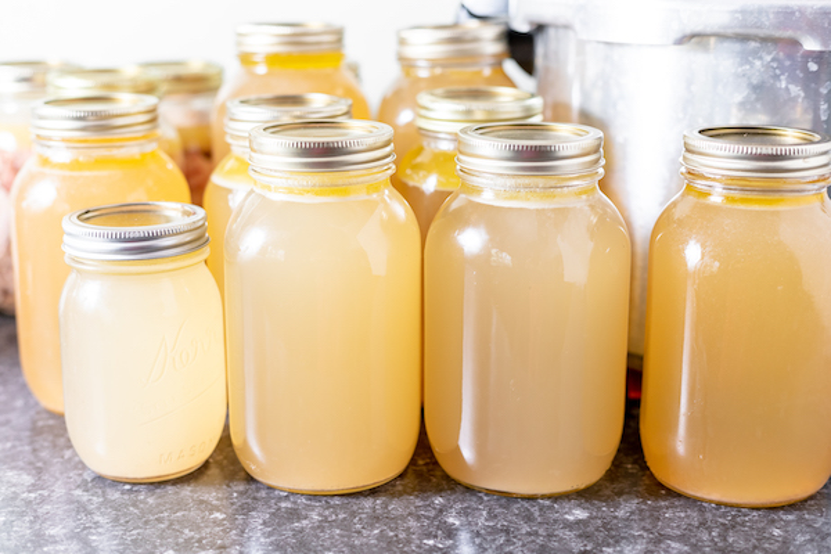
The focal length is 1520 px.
What's the distance from my viewpoint to the blurred jar in background at 67,186?
A) 0.839 meters B) 1.318 meters
A)
What's the distance from my viewpoint to the silver metal jar lid at 531,148?
A) 1.301 meters B) 0.400 meters C) 0.721 meters
C)
What's the distance from my viewpoint to the glass jar at 526,312?
A) 0.378 meters B) 1.446 meters C) 2.830 meters D) 0.739 meters
D)
What's the distance from my viewpoint to the spot at 560,460?
A) 0.759 meters B) 0.352 meters C) 1.640 meters D) 0.163 meters
A)
What's the distance from my viewpoint to the spot at 273,79?
A) 0.242 meters B) 0.122 meters C) 0.479 meters D) 0.949 meters
D)
What's the distance from my viewpoint to the spot at 543,345?
A) 0.744 meters B) 1.570 meters
A)
What's the camera's distance to the spot at 589,4?
A) 0.811 meters B) 0.546 meters
A)
If I drew a straight line from the spot at 589,4 to the blurred jar in background at 67,186, how long would it be?
A) 0.533 meters B) 0.301 meters C) 0.943 meters
B)
